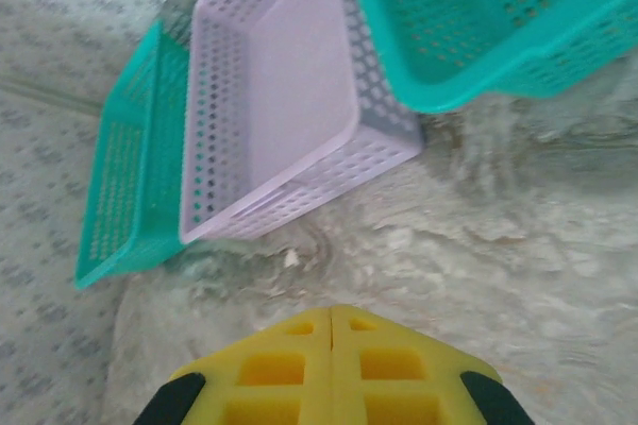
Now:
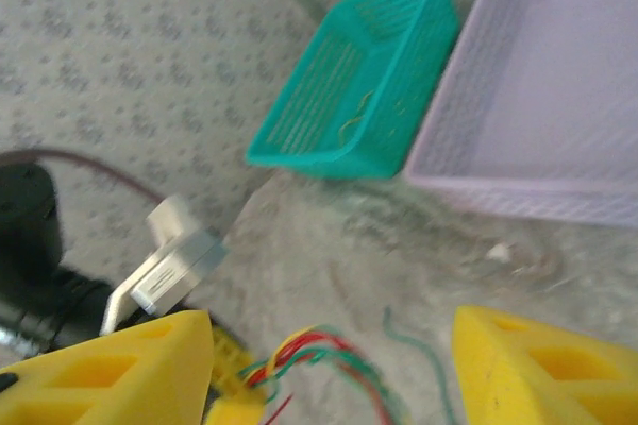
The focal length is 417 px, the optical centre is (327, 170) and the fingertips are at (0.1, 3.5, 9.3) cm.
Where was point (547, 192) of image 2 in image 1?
[263, 198]
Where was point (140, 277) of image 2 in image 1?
out of view
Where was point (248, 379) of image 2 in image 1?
out of view
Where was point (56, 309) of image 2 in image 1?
out of view
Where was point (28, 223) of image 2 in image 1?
out of view
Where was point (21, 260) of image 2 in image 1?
out of view
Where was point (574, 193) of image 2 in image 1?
[284, 188]
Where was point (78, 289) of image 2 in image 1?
out of view
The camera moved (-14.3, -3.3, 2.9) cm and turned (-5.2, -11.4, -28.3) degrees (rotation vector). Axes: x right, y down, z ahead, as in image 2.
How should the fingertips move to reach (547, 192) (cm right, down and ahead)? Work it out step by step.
Match in image 1: (263, 198)
Lens distortion: small
Without the rotation = (263, 198) rotated by (5.2, 11.4, 28.3) degrees = (347, 148)
Disparity in x = 347 − 547 = -200 px
Pixels from centre = 347 − 327 = 20 px
Depth = (focal length × move right − pixels from centre × move ahead) / disparity = (417 × (-14.3) − 20 × 2.9) / (-200) = (-5963.1 − 58) / (-200) = -6021.1 / (-200) = 30.1 cm
Right of the camera = (x − centre x) × depth / focal length = (547 − 327) × 30.1 / 417 = 15.9 cm
Down from the camera = (y − centre y) × depth / focal length = (192 − 170) × 30.1 / 417 = 1.6 cm
Offset = (right, down, depth) − fingertips = (15.9, 1.6, 30.1) − (0.1, 3.5, 9.3) = (15.8, -1.9, 20.8) cm
Would the fingertips close on that exact spot? no
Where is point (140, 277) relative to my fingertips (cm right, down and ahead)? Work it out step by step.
Match in image 1: out of view, so can't triangulate
Estimated depth ≈ 22.8 cm
Right of the camera = (x − centre x) × depth / focal length = (140 − 327) × 22.8 / 417 = -10.2 cm
Down from the camera = (y − centre y) × depth / focal length = (277 − 170) × 22.8 / 417 = 5.9 cm
Offset = (right, down, depth) − fingertips = (-10.2, 5.9, 22.8) − (0.1, 3.5, 9.3) = (-10.3, 2.4, 13.5) cm
Would the fingertips close on that exact spot? no
